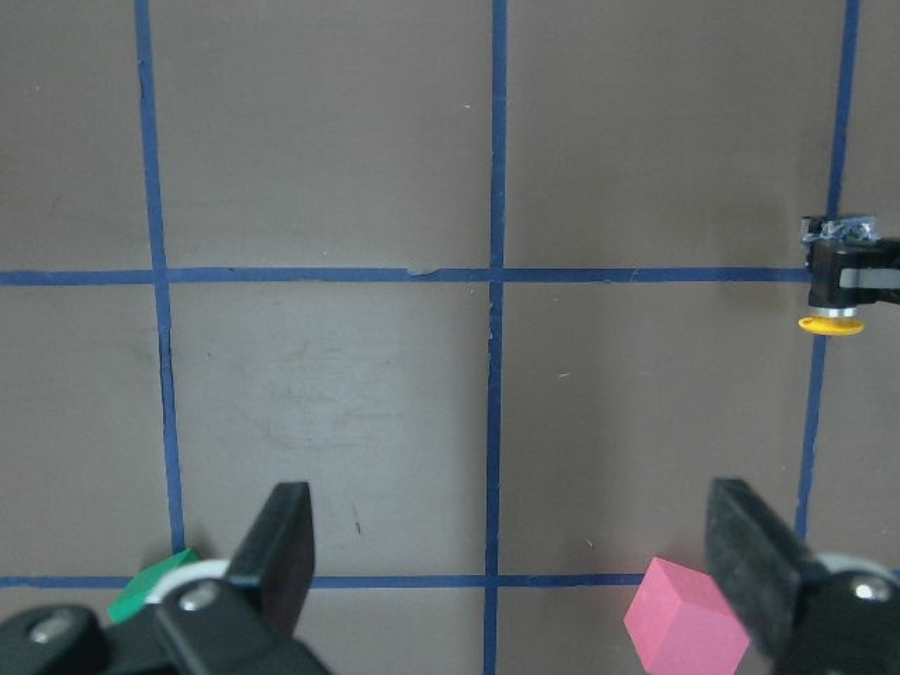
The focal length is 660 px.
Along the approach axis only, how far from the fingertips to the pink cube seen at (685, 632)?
Around 9.9 in forward.

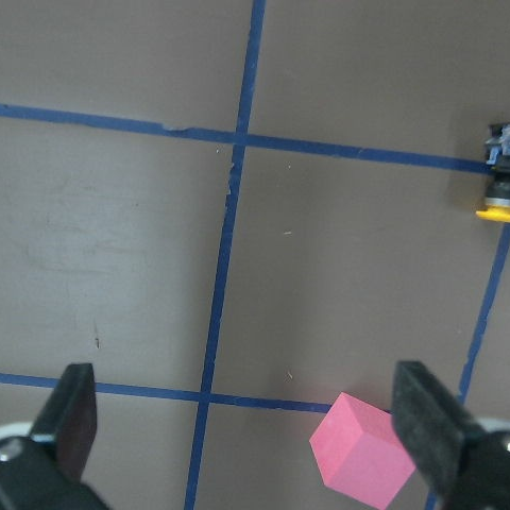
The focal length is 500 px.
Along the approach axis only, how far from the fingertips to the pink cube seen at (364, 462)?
Around 8.5 in forward.

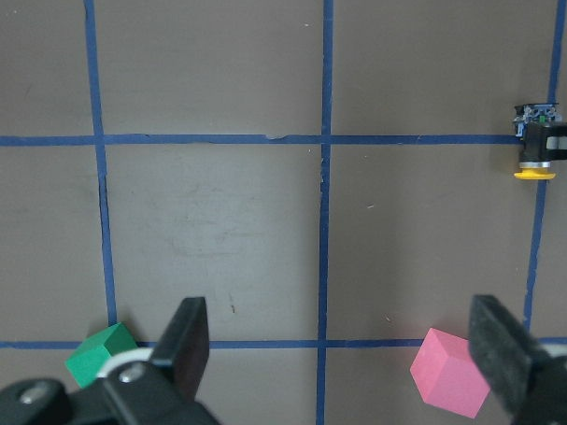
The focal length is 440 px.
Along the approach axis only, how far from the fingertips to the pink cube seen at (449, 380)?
Around 10.1 in forward.

